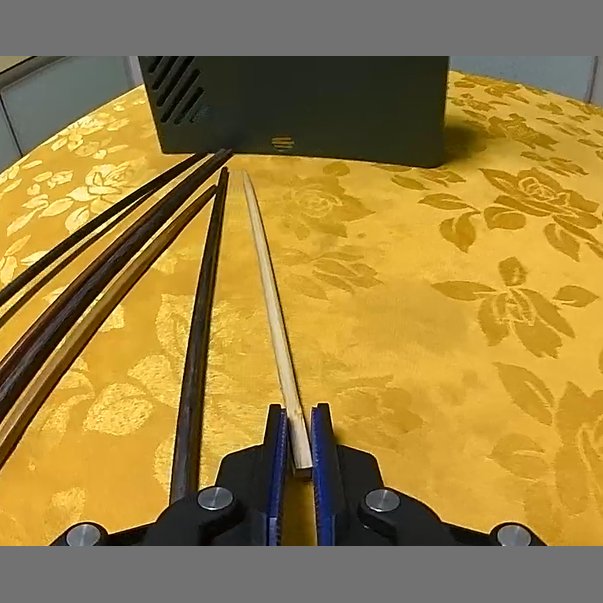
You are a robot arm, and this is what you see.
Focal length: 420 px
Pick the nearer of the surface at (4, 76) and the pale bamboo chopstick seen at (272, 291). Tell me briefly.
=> The pale bamboo chopstick seen at (272, 291).
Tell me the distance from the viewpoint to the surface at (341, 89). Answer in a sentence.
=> It's 9.1 inches away.
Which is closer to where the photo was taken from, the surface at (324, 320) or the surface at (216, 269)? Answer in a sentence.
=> That would be the surface at (324, 320).
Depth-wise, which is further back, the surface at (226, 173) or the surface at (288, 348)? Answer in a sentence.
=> It would be the surface at (226, 173).
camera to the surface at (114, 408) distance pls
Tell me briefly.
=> Close to 5.6 inches.
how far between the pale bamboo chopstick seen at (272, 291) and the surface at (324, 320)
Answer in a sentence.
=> The distance is about 1.0 inches.
